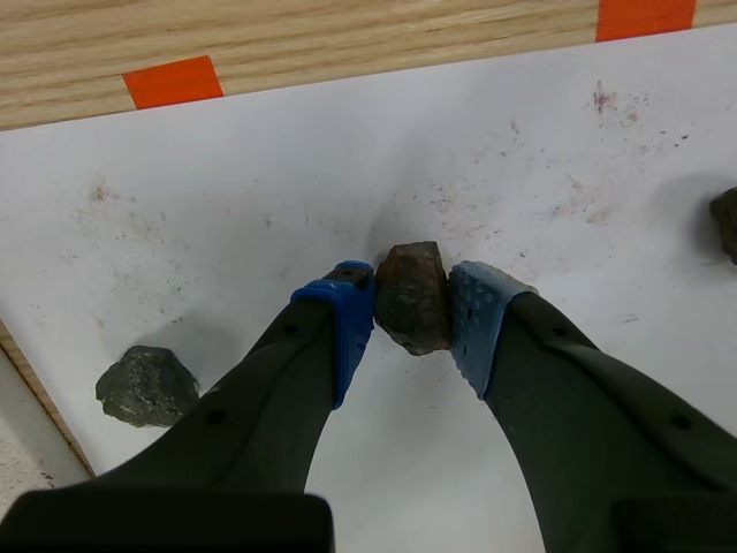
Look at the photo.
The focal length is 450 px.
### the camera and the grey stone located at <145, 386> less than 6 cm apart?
no

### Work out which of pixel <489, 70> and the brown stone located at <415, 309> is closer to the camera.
pixel <489, 70>

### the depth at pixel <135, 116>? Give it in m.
roughly 0.103 m

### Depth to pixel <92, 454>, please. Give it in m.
roughly 0.154 m

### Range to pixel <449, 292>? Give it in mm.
roughly 134 mm

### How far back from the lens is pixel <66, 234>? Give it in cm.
roughly 11.7 cm

